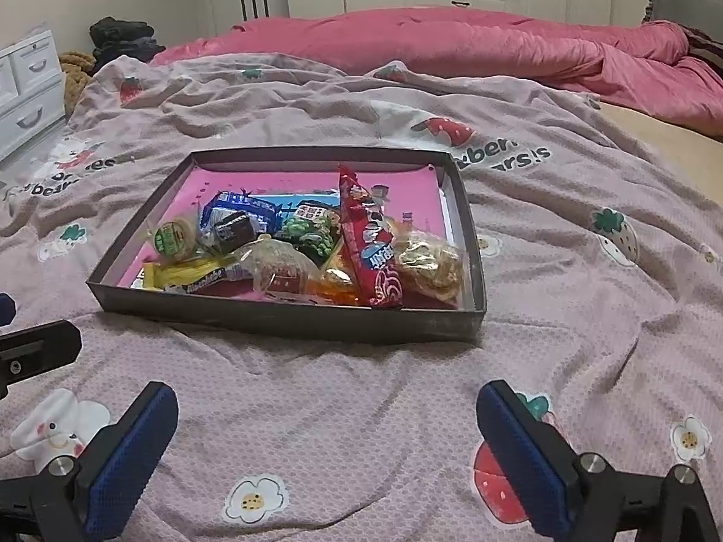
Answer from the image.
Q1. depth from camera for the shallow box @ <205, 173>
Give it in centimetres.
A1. 42.3cm

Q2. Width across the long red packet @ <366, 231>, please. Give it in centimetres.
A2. 3.1cm

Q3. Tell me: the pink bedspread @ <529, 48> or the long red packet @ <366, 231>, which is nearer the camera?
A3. the long red packet

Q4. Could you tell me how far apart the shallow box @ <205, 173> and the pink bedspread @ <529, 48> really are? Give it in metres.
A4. 0.787m

